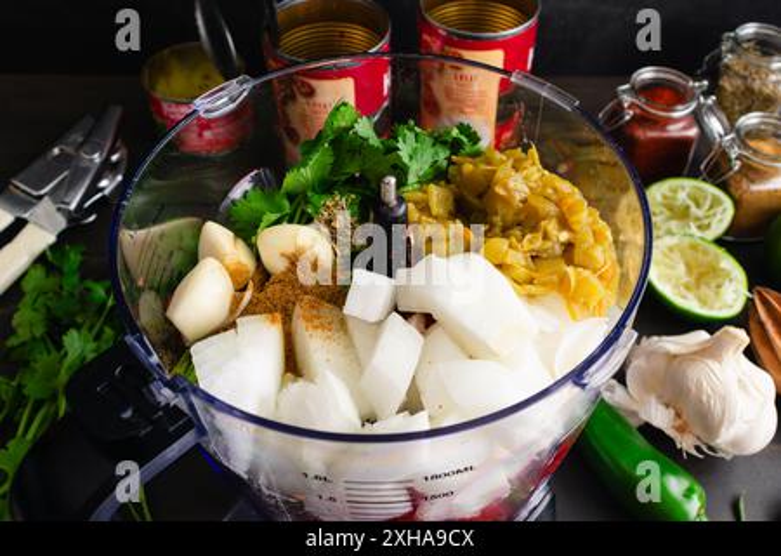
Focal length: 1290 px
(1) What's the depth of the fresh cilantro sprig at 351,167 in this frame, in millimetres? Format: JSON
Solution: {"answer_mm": 531}
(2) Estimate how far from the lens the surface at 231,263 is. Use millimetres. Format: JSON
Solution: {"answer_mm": 507}
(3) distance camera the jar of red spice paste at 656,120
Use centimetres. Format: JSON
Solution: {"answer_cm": 63.5}
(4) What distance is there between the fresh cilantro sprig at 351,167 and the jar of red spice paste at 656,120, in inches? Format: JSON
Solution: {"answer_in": 7.2}
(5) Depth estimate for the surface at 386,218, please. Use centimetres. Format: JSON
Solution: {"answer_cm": 51.4}
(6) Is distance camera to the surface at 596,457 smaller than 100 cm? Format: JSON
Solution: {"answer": true}
